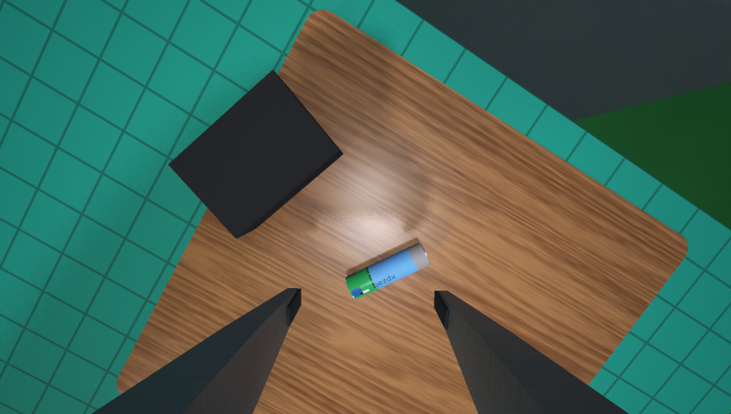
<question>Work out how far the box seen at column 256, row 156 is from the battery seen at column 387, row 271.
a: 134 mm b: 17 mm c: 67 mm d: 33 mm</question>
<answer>a</answer>
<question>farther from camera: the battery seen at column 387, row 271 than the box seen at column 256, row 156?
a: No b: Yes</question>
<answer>b</answer>
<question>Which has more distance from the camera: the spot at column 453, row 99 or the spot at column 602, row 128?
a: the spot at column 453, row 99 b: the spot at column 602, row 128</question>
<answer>b</answer>
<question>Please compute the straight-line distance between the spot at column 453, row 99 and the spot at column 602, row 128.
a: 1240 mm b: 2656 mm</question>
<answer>a</answer>
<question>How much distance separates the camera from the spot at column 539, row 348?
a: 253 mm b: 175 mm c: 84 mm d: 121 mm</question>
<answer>a</answer>
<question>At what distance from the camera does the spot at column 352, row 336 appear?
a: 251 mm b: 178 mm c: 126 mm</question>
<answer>a</answer>
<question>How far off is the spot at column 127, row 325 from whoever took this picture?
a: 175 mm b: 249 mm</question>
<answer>b</answer>
